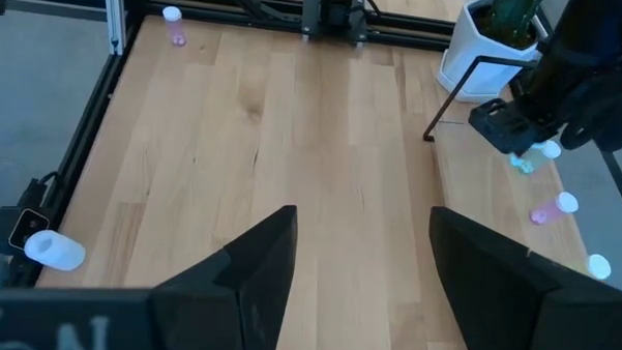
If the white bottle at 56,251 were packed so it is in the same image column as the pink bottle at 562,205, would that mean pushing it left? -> No
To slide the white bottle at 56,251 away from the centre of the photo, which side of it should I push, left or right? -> Right
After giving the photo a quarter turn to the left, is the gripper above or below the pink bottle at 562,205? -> Below
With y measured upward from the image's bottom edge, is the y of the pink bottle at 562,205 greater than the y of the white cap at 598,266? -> Yes
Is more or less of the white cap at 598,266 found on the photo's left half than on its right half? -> Less
